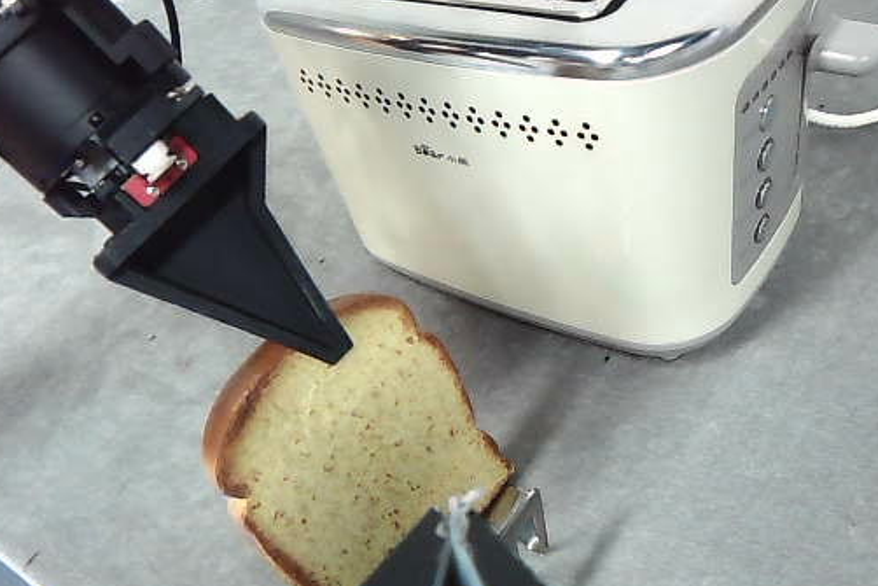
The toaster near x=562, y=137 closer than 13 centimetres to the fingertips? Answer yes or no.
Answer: no
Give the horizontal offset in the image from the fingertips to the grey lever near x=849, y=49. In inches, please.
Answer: right by 6.1 inches
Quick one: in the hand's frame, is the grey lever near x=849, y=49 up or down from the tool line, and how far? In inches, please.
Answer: up by 3.1 inches
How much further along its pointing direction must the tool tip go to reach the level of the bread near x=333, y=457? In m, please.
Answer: 0.147 metres
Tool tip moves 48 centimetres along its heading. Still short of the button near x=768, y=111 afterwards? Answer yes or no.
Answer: no
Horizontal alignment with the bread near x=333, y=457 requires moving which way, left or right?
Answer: left
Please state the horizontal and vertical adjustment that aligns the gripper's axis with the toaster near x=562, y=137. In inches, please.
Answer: right by 1.5 inches; up by 1.8 inches
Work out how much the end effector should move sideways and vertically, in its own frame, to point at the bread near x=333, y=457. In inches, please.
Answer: left by 1.9 inches; down by 2.5 inches
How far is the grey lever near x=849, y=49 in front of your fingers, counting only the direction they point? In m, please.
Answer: 0.228 metres
